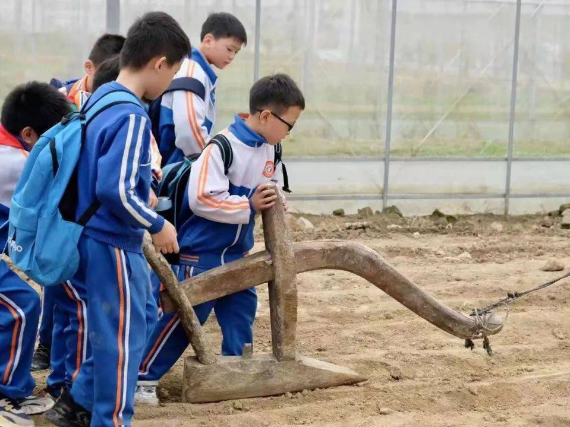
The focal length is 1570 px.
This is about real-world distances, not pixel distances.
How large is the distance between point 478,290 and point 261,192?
391 cm

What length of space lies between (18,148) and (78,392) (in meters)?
1.04

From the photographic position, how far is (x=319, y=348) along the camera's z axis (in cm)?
816

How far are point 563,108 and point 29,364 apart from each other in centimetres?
1164

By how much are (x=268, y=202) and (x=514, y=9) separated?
33.7 ft

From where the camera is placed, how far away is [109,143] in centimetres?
511

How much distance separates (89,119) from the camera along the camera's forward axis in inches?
206

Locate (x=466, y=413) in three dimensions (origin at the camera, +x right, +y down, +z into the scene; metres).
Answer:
(0.78, 0.86, 6.72)

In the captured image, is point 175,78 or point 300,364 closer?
point 300,364

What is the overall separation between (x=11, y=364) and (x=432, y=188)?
34.4ft

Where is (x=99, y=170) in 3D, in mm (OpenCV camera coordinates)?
(-600, -140, 5069)

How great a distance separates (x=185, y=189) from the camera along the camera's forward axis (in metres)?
6.85

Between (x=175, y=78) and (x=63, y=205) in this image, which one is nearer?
(x=63, y=205)

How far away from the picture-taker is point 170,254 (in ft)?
22.9

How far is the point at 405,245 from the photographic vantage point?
42.4ft

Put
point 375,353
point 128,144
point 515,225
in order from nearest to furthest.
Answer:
point 128,144 → point 375,353 → point 515,225

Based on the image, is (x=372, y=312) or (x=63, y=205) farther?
(x=372, y=312)

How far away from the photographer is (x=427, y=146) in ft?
53.4

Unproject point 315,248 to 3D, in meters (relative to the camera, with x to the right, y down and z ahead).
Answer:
(0.13, 0.15, 6.77)

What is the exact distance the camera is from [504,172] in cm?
1663

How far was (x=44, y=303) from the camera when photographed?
763 centimetres

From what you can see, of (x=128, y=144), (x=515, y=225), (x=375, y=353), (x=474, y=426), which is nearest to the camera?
(x=128, y=144)

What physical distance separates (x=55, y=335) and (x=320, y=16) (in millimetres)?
9331
